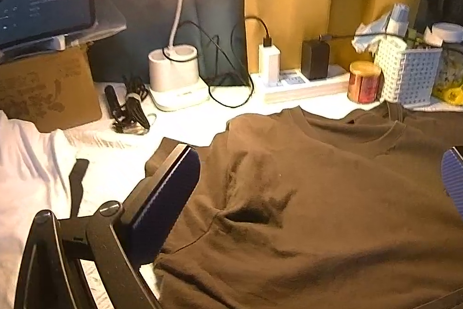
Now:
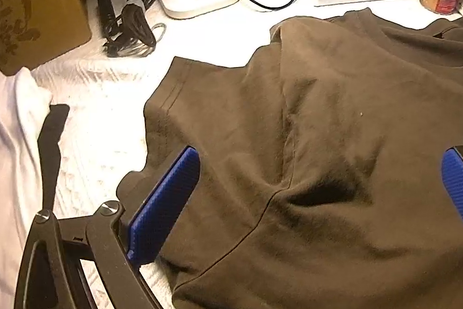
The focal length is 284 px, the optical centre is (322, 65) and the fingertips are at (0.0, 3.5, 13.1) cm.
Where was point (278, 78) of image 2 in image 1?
[226, 151]
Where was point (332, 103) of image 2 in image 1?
[257, 166]
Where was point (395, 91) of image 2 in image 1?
[307, 160]
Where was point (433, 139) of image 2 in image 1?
[332, 191]
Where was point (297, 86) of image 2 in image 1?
[235, 155]
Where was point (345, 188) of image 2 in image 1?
[260, 214]
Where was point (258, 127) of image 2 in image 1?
[213, 180]
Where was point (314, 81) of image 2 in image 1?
[246, 153]
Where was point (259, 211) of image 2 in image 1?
[209, 222]
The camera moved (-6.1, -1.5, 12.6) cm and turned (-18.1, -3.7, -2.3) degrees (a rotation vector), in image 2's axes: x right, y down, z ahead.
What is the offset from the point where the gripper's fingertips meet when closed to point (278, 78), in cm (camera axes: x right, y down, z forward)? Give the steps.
Same point in image 1: (226, 151)
Lens distortion: too large to triangulate
Estimated depth ~ 20.0 cm
Right of the camera = (x - centre x) * depth / focal length = (278 - 322) * 20.0 / 284 = -3.1 cm
Down from the camera = (y - centre y) * depth / focal length = (78 - 65) * 20.0 / 284 = 0.9 cm
Offset = (right, down, depth) - fingertips = (-3.1, 0.9, 20.0) - (0.0, 3.5, 13.1) = (-3.1, -2.6, 6.9) cm
Between the fingers? no
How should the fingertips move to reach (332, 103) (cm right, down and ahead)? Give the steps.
Same point in image 1: (257, 166)
Lens distortion: too large to triangulate
Estimated depth ~ 19.4 cm
Right of the camera = (x - centre x) * depth / focal length = (332 - 322) * 19.4 / 284 = 0.7 cm
Down from the camera = (y - centre y) * depth / focal length = (103 - 65) * 19.4 / 284 = 2.6 cm
Offset = (right, down, depth) - fingertips = (0.7, 2.6, 19.4) - (0.0, 3.5, 13.1) = (0.7, -0.9, 6.3) cm
Between the fingers? no
